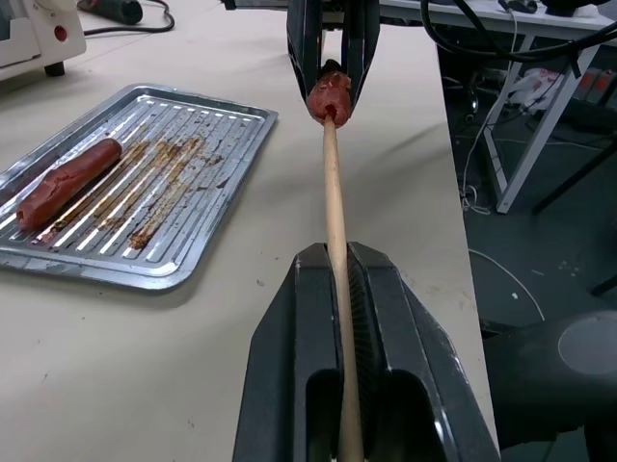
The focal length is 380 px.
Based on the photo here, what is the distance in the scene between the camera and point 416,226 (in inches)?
9.61

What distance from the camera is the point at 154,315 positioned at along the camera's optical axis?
6.83 inches

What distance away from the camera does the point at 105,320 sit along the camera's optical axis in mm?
168

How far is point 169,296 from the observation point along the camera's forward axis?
7.20 inches

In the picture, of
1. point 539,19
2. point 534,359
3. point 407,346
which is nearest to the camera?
point 407,346

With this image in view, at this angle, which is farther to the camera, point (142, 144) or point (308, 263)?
point (142, 144)

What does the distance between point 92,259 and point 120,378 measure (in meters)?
0.070

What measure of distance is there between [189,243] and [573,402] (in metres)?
0.346

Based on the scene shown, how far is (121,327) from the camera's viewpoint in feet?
0.546

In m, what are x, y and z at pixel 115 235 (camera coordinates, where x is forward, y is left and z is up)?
(0.207, 0.106, -0.001)

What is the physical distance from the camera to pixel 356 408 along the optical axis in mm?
68

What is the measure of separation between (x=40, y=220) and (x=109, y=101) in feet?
0.521

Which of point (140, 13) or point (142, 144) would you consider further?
point (140, 13)

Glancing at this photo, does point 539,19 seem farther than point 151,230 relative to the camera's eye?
Yes

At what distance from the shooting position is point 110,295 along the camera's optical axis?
17.9cm

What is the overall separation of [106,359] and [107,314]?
0.024 m

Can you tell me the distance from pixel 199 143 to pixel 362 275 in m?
0.248

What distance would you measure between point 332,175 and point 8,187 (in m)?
0.214

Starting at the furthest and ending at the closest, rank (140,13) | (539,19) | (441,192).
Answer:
(539,19), (140,13), (441,192)

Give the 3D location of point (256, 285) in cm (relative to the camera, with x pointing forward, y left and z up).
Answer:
(19.3, 2.6, -2.7)

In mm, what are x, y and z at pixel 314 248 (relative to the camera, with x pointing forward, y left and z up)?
(92, -2, -4)

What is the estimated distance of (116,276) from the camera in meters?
0.182

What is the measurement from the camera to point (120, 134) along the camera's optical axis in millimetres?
293
